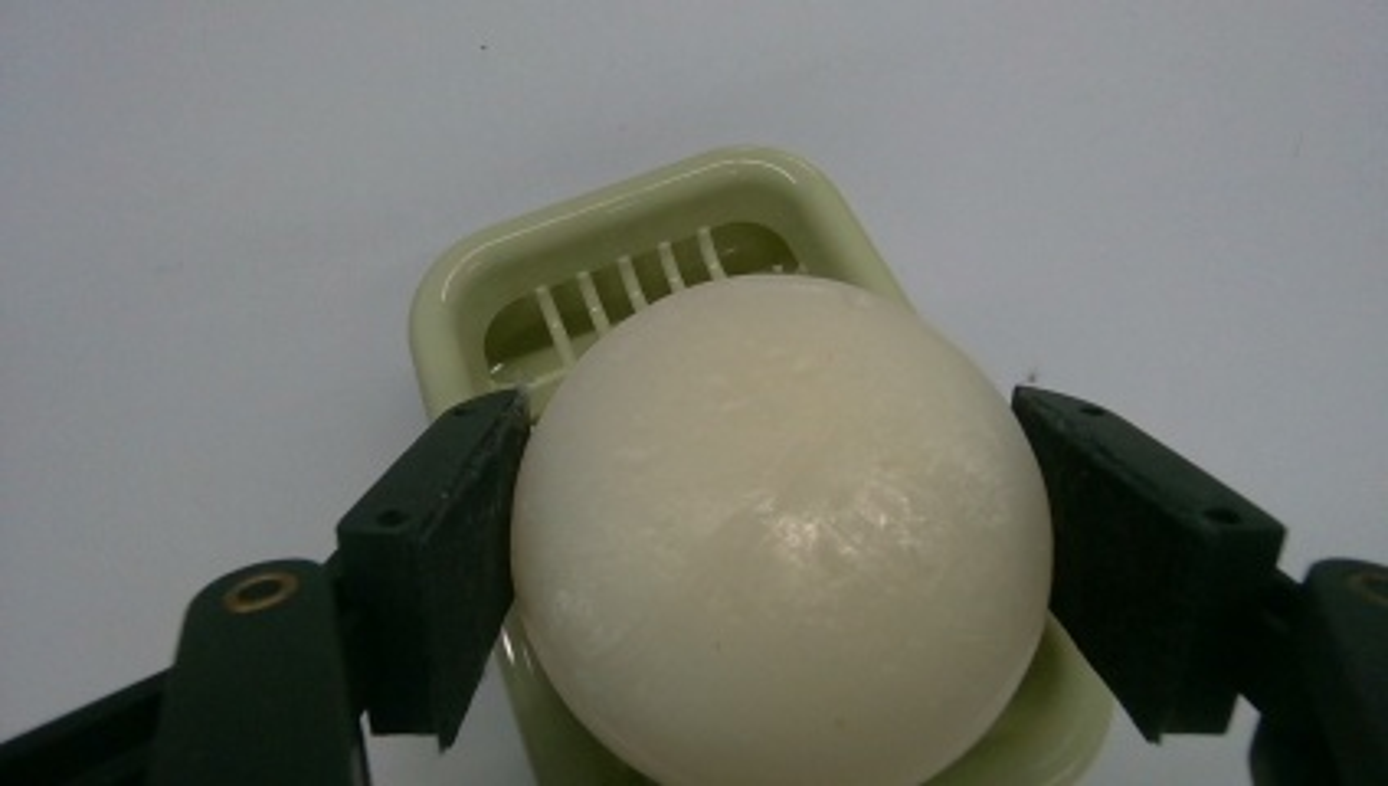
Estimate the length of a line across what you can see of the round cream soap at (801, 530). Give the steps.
Physical size ≈ 6.1 cm
Endpoints: (515, 530), (1049, 530)
Size in the image = 1049 − 515 = 534 px
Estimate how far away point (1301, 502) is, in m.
0.142
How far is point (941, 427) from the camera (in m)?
0.080
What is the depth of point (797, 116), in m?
0.184
